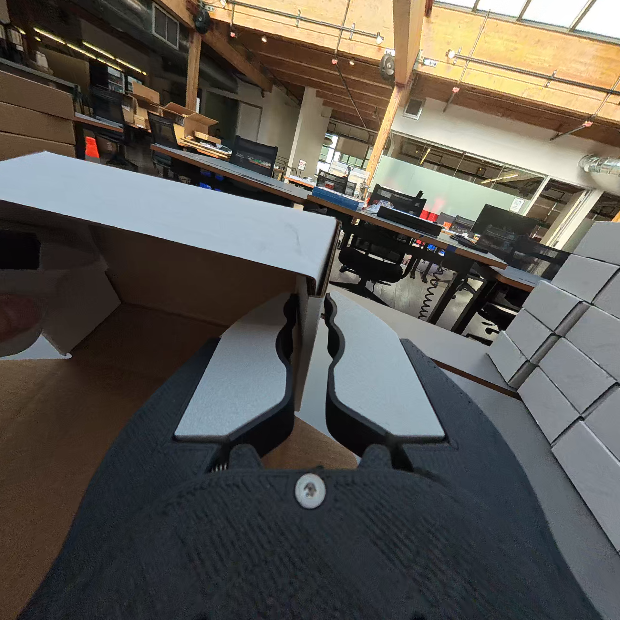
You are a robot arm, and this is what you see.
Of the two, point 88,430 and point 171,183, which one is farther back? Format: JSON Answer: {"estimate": "point 88,430"}
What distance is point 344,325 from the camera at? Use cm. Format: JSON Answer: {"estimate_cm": 10.2}
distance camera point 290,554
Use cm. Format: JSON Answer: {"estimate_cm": 4.2}
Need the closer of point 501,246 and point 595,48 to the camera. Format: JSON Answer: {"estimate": "point 501,246"}
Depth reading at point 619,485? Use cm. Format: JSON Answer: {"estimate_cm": 23.9}
